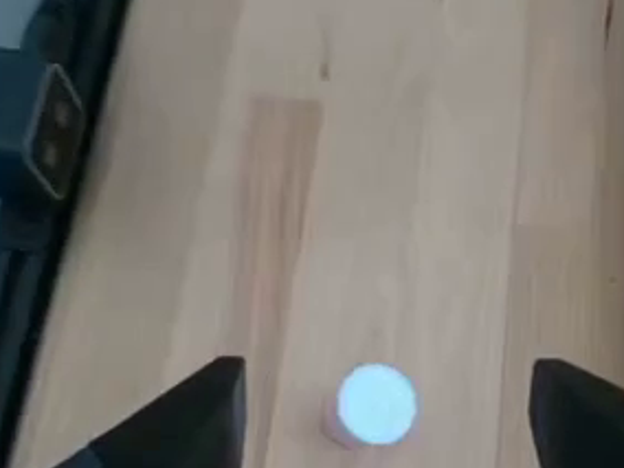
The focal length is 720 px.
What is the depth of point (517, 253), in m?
0.322
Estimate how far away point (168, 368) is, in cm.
29.2
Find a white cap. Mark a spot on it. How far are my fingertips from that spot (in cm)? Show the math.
Where the fingertips would meet: at (382, 407), depth ≈ 10.9 cm
White cap: at (374, 414), depth ≈ 23.5 cm
Ahead = object depth − fingertip depth = 23.5 − 10.9 = 12.6 cm
Right of the fingertips ≈ 1.0 cm
Down from the fingertips ≈ 2.4 cm
Straight-line distance = √(ahead² + right² + down²) = √(12.6² + 1.0² + 2.4²) = 12.9 cm
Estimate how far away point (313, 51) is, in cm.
34.0
